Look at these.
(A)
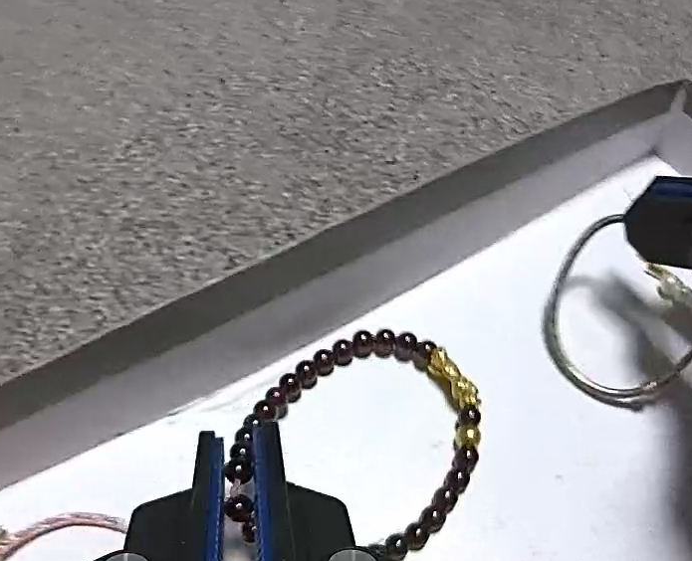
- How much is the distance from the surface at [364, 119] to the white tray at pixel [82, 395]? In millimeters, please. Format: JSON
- {"estimate_mm": 143}
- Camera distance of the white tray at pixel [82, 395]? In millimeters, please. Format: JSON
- {"estimate_mm": 125}
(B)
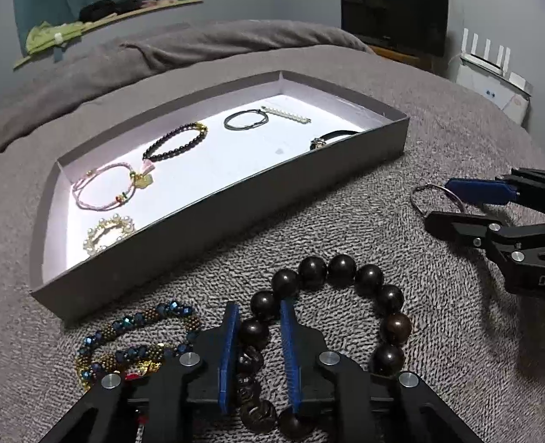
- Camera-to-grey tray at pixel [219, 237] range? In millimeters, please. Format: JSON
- {"estimate_mm": 141}
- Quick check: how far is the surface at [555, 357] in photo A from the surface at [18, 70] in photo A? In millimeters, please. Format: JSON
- {"estimate_mm": 252}
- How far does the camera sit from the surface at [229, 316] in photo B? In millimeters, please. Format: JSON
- {"estimate_mm": 97}
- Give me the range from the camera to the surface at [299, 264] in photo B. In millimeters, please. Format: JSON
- {"estimate_mm": 127}
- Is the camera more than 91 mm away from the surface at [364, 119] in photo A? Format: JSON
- {"estimate": true}
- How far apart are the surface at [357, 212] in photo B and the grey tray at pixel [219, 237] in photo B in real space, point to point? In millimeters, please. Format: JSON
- {"estimate_mm": 85}
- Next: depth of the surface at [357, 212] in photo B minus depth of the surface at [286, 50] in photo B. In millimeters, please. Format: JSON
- {"estimate_mm": -486}
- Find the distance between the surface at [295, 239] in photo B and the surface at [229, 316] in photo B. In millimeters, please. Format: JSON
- {"estimate_mm": 64}
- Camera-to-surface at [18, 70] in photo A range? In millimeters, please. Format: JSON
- {"estimate_mm": 243}
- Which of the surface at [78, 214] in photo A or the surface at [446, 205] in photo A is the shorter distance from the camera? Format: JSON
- {"estimate": "surface at [446, 205] in photo A"}
